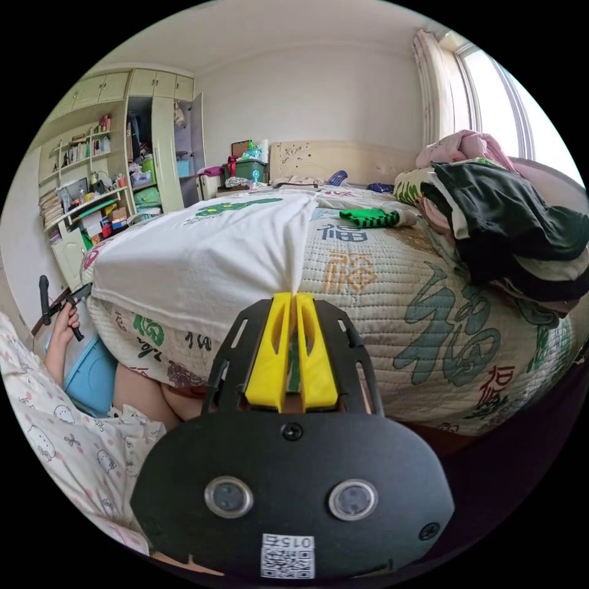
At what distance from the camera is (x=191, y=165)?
2.697 metres

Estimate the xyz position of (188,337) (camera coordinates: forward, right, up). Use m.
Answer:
(0.295, -0.204, -0.076)

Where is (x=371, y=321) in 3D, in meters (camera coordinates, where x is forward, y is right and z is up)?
(0.208, 0.099, -0.029)

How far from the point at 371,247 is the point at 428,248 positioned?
0.168 m

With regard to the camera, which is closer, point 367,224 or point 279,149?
point 367,224

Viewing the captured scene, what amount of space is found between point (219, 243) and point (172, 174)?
12.573 ft

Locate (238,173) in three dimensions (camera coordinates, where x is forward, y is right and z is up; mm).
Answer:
(2393, -939, 2089)

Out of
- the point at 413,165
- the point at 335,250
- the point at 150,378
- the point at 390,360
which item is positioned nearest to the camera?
the point at 390,360

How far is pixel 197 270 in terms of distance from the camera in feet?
0.799

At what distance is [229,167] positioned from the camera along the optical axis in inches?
92.93

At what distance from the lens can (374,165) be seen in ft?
7.029

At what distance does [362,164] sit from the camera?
7.158 ft

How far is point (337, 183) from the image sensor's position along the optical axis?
2330 millimetres

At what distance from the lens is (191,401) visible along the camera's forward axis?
44.3 cm

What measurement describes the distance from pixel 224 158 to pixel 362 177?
8.522 feet

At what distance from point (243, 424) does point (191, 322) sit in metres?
0.274

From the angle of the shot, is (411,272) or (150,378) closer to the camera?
(411,272)

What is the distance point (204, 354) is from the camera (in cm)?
30.1

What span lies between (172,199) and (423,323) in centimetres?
403.2

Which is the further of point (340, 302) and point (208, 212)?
point (208, 212)

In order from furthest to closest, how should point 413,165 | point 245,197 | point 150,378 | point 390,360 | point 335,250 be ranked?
point 413,165 → point 245,197 → point 150,378 → point 335,250 → point 390,360

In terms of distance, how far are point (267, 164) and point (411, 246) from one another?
3.250m

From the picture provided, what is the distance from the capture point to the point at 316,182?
219.9 centimetres
